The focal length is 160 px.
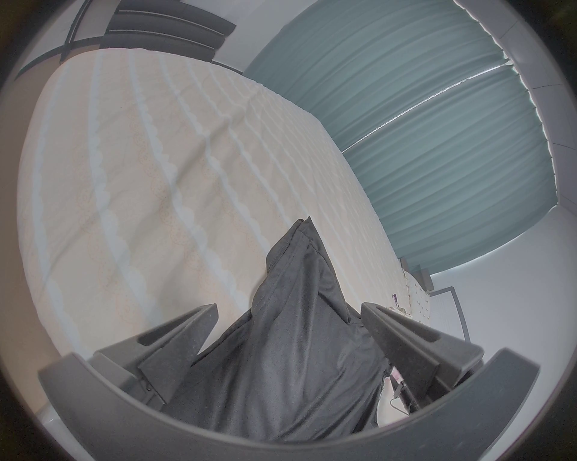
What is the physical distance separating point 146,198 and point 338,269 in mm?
357

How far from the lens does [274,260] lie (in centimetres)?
21.0

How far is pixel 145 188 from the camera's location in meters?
0.122

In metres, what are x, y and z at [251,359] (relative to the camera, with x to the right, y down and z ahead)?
(-0.036, 0.132, 0.129)

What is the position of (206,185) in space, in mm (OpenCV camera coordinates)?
(-103, -58, 180)

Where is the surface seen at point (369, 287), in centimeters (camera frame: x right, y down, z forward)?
(26.2, 18.3, 44.5)

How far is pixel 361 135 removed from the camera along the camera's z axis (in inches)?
48.46

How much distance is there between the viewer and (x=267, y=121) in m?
0.382

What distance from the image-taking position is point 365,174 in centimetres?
137.6

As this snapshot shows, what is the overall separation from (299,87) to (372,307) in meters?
1.943

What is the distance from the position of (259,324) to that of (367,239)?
0.619 meters

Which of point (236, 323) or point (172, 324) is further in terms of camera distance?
point (236, 323)

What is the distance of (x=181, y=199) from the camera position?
0.151m

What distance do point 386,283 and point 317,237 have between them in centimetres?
55.9

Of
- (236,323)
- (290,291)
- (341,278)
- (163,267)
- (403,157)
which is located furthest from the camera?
(403,157)

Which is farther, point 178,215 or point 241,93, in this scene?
point 241,93

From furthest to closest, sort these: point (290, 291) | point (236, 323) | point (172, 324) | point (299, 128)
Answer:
1. point (299, 128)
2. point (290, 291)
3. point (236, 323)
4. point (172, 324)

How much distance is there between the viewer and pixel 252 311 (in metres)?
0.156

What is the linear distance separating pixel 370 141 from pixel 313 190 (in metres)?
1.296

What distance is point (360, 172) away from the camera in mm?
1390

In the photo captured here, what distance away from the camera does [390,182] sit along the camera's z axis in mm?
1288

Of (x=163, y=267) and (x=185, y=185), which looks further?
(x=185, y=185)

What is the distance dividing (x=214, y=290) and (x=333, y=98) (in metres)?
1.767
